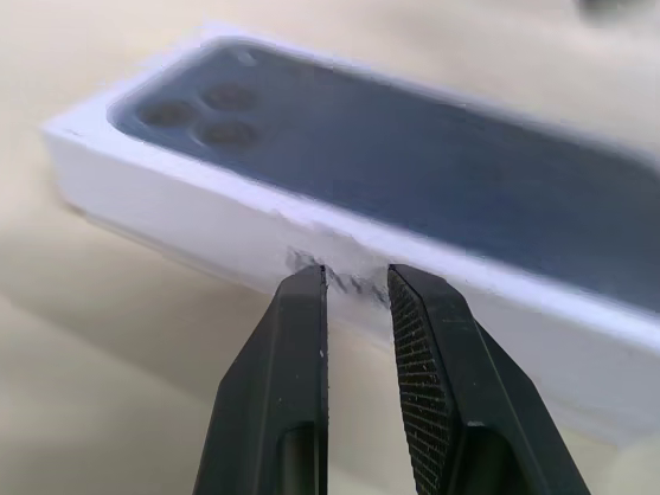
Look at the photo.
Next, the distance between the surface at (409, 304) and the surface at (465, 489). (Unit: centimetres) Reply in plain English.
Between the surface at (409, 304) and the surface at (465, 489), the distance is 2.9 centimetres.
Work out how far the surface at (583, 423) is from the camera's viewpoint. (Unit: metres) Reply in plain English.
Measured from the camera, the surface at (583, 423) is 0.114 metres away.
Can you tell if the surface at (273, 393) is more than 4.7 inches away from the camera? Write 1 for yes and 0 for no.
0
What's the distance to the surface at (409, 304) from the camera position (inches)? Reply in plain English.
The camera sees the surface at (409, 304) at a depth of 3.2 inches.
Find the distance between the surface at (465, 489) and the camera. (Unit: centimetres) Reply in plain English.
Measured from the camera, the surface at (465, 489) is 6.3 centimetres away.
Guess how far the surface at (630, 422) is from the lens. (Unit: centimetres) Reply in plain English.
From the viewpoint of this photo, the surface at (630, 422) is 10.9 centimetres away.
